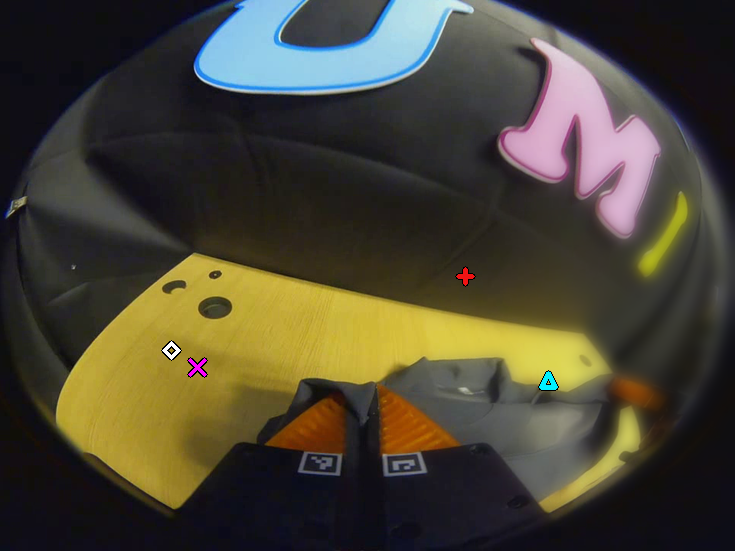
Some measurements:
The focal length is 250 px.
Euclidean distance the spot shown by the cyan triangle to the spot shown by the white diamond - 64.6cm
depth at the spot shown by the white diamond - 23.6cm
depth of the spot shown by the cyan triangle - 34.4cm
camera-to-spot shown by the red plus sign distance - 37.3cm
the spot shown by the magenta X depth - 23.5cm
